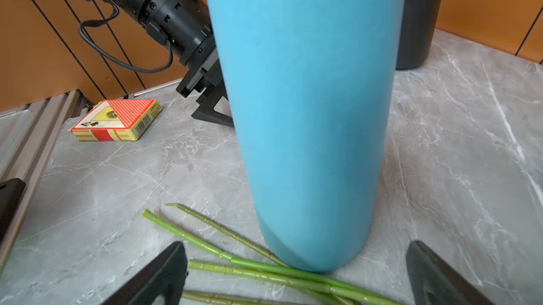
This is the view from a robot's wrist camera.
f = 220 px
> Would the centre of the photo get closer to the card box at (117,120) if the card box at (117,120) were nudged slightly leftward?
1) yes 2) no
2)
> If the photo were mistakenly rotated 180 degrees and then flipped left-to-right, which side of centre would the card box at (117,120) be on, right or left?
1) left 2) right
1)
